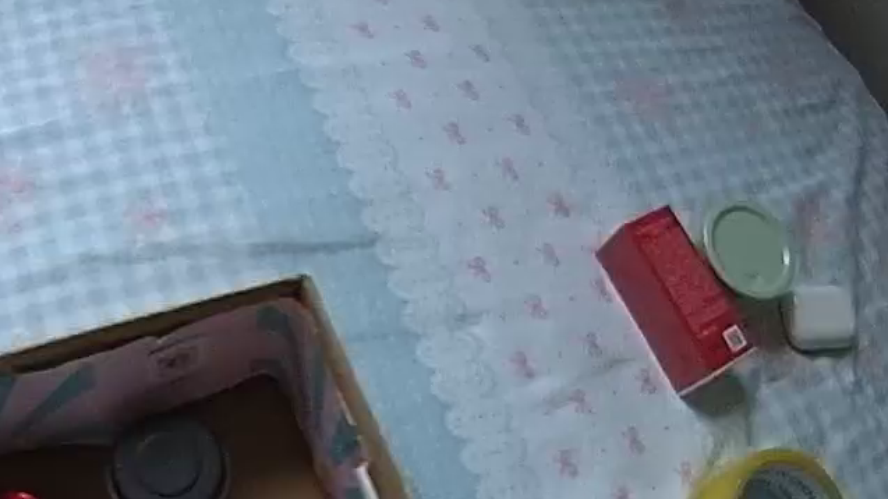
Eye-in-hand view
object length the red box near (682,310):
10.4cm
